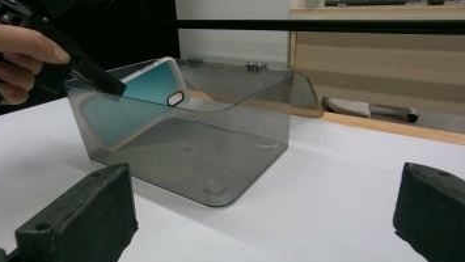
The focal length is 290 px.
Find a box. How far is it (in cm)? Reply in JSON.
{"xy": [199, 146], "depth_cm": 24.3}
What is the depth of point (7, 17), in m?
0.252
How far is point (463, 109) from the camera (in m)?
1.183
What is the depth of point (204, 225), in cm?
25.2
